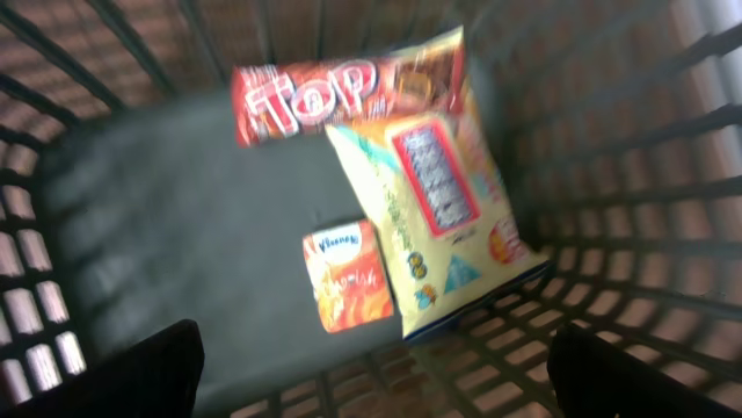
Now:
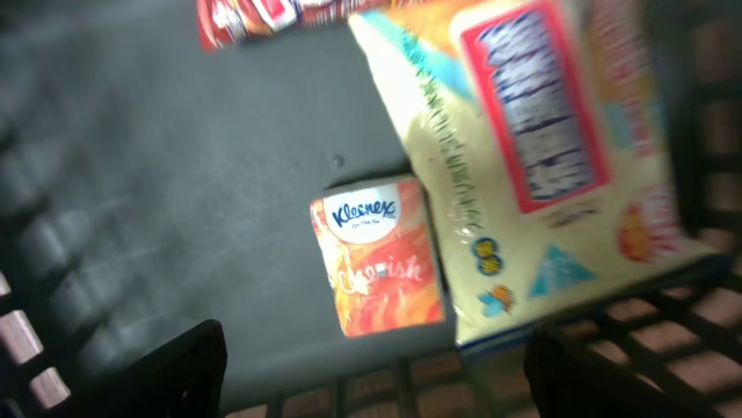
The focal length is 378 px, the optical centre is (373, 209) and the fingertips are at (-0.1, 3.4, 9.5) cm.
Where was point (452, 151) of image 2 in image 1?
[391, 201]
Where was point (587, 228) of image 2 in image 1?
[472, 243]
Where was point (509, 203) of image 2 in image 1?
[426, 230]
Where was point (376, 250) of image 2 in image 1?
[347, 266]
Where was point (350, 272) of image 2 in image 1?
[331, 282]
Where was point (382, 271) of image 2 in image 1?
[351, 280]
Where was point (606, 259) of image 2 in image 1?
[486, 263]
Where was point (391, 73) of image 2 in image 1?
[352, 159]
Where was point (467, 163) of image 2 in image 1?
[400, 207]
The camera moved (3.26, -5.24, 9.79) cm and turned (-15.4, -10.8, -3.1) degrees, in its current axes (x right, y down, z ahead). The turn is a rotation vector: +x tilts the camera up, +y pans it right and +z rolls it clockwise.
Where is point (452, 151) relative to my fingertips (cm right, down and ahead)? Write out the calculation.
Same point in image 1: (391, 201)
Lens distortion: small
With the camera's turn undone = (391, 201) rotated by (15.4, 10.8, 3.1) degrees = (470, 97)
Parallax in y = 97 - 151 = -54 px
Pixels from centre = 97 - 209 = -112 px
Depth = (focal length · move down - pixels from centre · move ahead) / parallax = (378 · (-5.24) - (-112) · 9.79) / (-54) = (-1980.72 - (-1096.48)) / (-54) = -884.24 / (-54) = 16.4 cm
Right of the camera = (x - centre x) · depth / focal length = (452 - 373) · 16.4 / 378 = 3.4 cm
Down from the camera = (y - centre y) · depth / focal length = (151 - 209) · 16.4 / 378 = -2.5 cm
From the fingertips = (right, down, depth) - fingertips = (3.4, -2.5, 16.4) - (-0.1, 3.4, 9.5) = (3.5, -5.9, 6.9) cm
Is that point where the fingertips would close? no
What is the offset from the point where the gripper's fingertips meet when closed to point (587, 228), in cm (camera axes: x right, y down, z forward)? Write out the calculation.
Same point in image 1: (472, 243)
Lens distortion: small
With the camera's turn undone = (472, 243) rotated by (15.4, 10.8, 3.1) degrees = (556, 147)
Parallax in y = 147 - 228 = -81 px
Pixels from centre = 147 - 209 = -62 px
Depth = (focal length · move down - pixels from centre · move ahead) / parallax = (378 · (-5.24) - (-62) · 9.79) / (-81) = (-1980.72 - (-606.98)) / (-81) = -1373.74 / (-81) = 17.0 cm
Right of the camera = (x - centre x) · depth / focal length = (587 - 373) · 17.0 / 378 = 9.6 cm
Down from the camera = (y - centre y) · depth / focal length = (228 - 209) · 17.0 / 378 = 0.9 cm
From the fingertips = (right, down, depth) - fingertips = (9.6, 0.9, 17.0) - (-0.1, 3.4, 9.5) = (9.7, -2.5, 7.5) cm
Is that point where the fingertips would close? no
